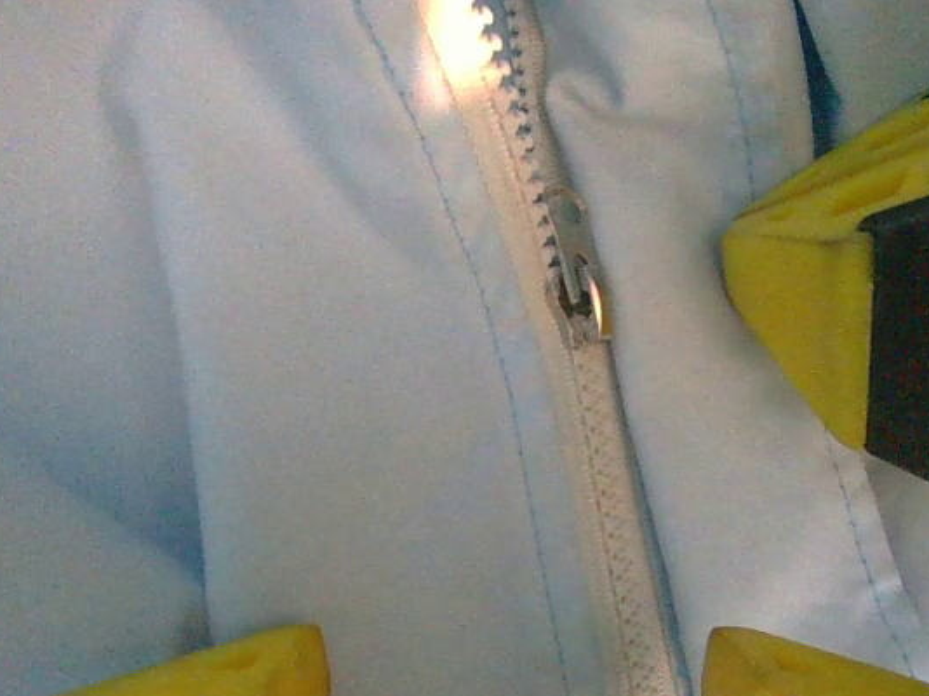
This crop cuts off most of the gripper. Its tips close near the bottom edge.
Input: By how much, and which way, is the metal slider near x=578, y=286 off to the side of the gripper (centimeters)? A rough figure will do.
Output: About 1 centimeter right, I think.
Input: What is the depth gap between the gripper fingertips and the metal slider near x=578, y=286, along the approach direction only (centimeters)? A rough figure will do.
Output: The metal slider near x=578, y=286 is 3 centimeters ahead.
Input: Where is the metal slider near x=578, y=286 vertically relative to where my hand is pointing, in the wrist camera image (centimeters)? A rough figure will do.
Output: 4 centimeters up in the tool frame.
